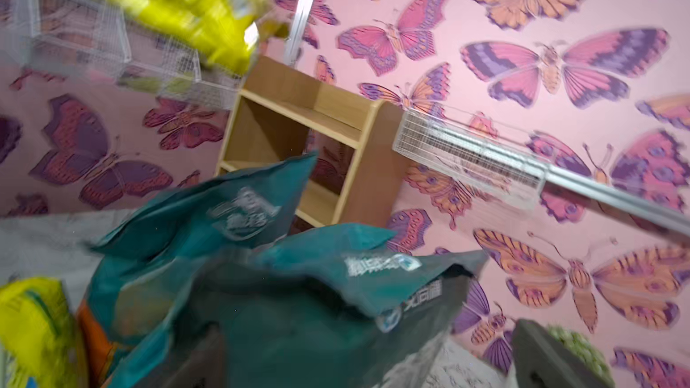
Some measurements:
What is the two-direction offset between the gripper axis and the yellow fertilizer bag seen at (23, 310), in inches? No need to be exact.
left 10 inches, down 4 inches
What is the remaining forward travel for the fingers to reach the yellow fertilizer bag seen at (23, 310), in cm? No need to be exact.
8 centimeters
